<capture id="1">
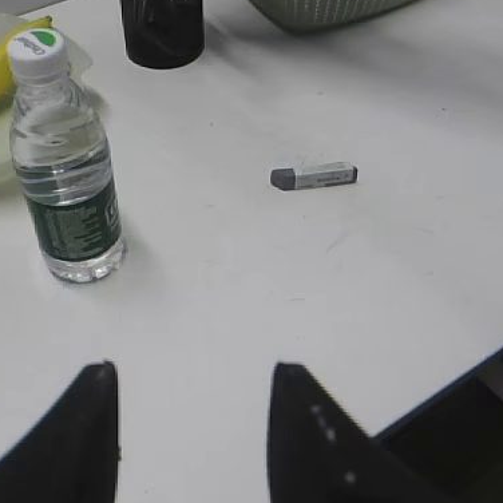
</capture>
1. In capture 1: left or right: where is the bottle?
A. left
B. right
A
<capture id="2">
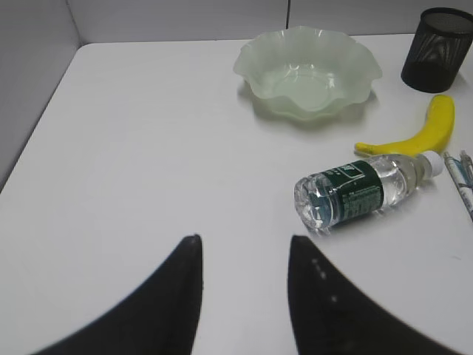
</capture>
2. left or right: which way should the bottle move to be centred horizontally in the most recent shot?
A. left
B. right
A
